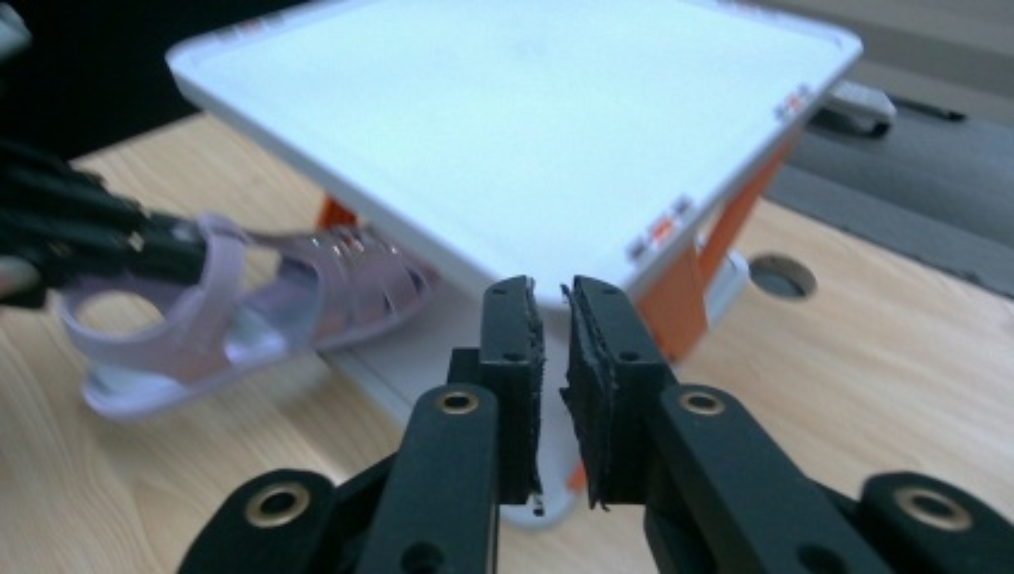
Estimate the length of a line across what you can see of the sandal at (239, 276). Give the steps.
Actual size ~ 7.6 cm
Edge pixels: (218, 216), (269, 363)
Apparent size = sqrt((269 - 218)**2 + (363 - 216)**2) = 156 px
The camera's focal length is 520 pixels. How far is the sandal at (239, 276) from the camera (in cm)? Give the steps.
Distance from the camera = focal length * actual size / apparent size = 520 * 7.6 / 156 = 25.3 cm
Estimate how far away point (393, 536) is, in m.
0.048
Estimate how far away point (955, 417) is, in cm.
30.5
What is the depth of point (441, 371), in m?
0.313
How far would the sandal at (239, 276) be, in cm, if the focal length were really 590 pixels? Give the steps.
Distance from the camera = focal length * actual size / apparent size = 590 * 7.6 / 156 = 28.7 cm
